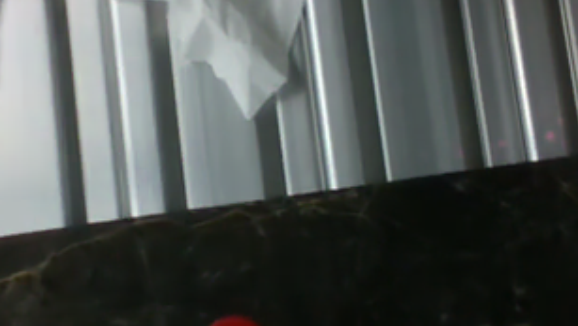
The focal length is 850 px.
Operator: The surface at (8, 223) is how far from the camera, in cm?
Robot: 32.7 cm.
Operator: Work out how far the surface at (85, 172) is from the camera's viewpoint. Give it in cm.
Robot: 33.0 cm.
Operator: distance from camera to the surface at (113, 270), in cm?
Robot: 32.6 cm.
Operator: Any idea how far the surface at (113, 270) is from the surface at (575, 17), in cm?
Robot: 20.6 cm.
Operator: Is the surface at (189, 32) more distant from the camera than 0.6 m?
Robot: No.
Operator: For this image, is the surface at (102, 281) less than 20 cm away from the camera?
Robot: No.
